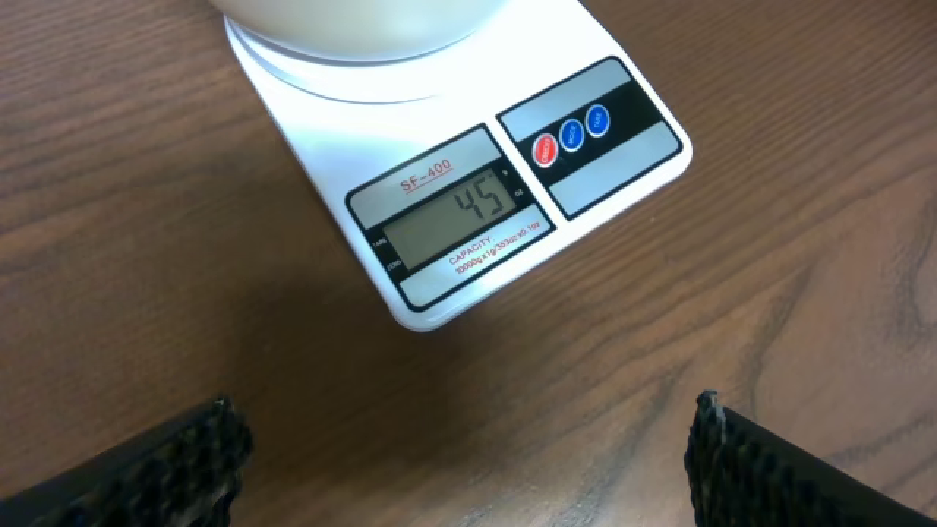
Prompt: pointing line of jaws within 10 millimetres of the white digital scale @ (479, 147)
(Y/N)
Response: N

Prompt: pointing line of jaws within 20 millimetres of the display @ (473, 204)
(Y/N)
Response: Y

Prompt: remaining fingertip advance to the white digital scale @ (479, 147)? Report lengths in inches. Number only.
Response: 5.0

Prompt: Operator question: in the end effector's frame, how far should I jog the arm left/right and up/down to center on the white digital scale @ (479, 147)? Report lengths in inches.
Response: 0.1 right, then 1.1 up

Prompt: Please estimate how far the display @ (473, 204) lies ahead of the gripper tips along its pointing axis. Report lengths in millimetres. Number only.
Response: 111

